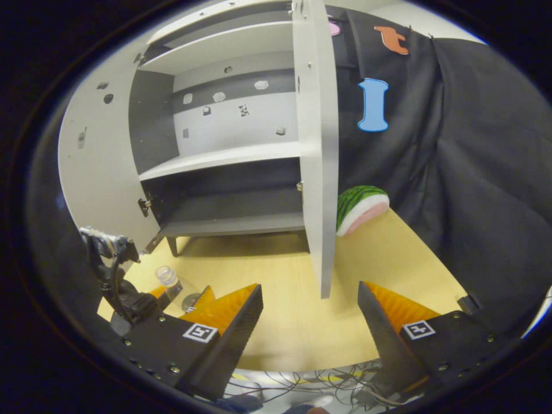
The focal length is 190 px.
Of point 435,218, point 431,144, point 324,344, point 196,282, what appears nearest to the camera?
point 324,344

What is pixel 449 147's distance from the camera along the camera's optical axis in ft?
1.757

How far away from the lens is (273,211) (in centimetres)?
57.8

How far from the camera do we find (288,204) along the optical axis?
1.952ft

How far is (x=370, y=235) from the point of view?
54.4 cm

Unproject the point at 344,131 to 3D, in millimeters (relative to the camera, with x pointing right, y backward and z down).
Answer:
(267, -659, -358)

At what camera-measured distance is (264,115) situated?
1.932 ft

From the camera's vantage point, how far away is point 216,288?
0.460 meters

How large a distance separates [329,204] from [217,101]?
0.649 m

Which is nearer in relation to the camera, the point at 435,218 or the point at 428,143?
the point at 428,143

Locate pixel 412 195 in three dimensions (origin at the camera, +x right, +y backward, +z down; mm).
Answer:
(746, -808, -77)

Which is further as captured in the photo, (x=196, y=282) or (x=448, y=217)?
(x=448, y=217)

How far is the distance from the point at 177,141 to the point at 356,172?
0.792 m

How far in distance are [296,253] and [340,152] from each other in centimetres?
50.7

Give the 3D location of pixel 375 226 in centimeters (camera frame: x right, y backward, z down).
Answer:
(34.9, -57.9, 7.7)

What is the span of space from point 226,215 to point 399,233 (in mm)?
594

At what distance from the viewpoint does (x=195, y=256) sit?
0.601 meters

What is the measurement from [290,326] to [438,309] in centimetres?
36.4

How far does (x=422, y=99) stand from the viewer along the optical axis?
0.489 metres

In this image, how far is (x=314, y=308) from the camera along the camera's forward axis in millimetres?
355

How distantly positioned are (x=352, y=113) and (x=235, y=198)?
1.983ft

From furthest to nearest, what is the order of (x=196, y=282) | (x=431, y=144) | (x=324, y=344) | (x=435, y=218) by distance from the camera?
(x=435, y=218)
(x=431, y=144)
(x=196, y=282)
(x=324, y=344)
